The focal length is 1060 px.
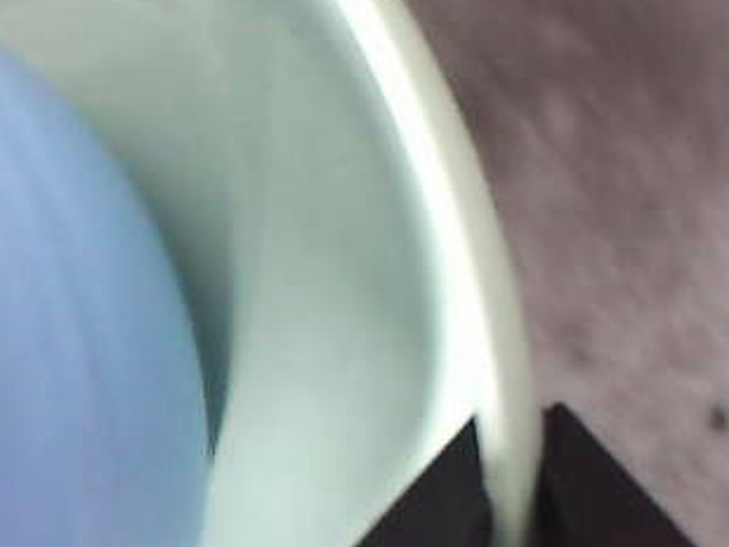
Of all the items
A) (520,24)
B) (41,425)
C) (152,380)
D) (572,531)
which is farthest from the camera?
(520,24)

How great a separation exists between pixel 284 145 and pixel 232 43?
0.02 m

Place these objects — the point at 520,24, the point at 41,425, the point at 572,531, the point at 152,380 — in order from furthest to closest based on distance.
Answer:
1. the point at 520,24
2. the point at 152,380
3. the point at 41,425
4. the point at 572,531

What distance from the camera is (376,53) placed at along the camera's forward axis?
0.389 feet

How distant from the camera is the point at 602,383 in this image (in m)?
0.17

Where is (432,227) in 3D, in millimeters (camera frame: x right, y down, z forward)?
(8, -5, 128)

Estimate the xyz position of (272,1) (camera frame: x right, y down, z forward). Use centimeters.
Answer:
(-1.2, -3.6, 14.2)

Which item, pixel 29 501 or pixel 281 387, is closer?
pixel 29 501

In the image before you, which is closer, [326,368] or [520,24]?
[326,368]

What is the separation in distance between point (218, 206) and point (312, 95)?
24 millimetres

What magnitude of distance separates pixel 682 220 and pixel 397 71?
0.07 m

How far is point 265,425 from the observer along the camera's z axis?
0.15 meters

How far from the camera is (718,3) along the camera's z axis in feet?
0.51

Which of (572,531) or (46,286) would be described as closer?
(572,531)

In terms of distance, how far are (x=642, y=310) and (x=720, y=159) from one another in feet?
0.09

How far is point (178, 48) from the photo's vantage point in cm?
15.6

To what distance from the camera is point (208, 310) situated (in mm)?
159

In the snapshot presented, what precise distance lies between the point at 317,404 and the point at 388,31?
0.06m

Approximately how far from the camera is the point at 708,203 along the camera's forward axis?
0.16 metres

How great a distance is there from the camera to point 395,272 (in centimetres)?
13.8

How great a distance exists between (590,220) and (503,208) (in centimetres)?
1.5

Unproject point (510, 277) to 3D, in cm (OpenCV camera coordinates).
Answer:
(1.6, 0.0, 11.8)

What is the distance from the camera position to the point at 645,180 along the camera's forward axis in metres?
0.16
